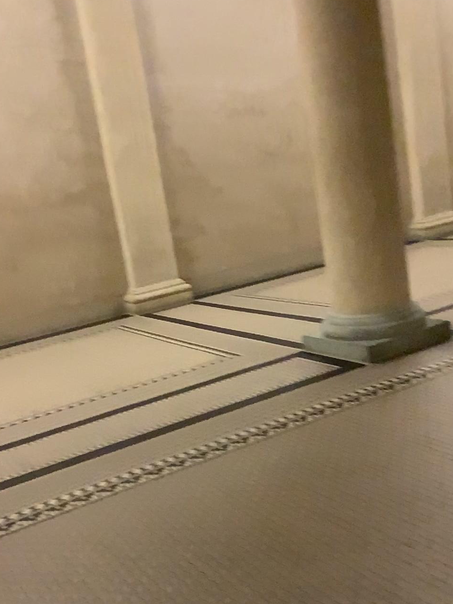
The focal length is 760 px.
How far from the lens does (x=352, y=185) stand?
4.94 meters

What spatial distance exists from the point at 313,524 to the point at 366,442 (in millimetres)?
808

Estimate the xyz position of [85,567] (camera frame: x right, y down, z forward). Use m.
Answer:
(-0.53, 0.99, 2.80)

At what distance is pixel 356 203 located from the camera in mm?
4959

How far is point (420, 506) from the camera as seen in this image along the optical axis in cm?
289

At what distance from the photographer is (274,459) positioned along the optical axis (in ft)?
11.6

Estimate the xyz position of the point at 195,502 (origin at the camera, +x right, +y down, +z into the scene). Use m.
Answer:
(-0.13, 0.86, 3.21)

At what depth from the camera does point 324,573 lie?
2.52 metres

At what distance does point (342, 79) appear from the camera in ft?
15.8

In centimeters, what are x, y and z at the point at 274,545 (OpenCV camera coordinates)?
(18, 89, 276)

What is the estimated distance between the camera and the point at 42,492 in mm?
3562

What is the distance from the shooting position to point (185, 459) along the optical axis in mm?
3716

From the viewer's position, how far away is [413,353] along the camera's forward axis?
4856 millimetres
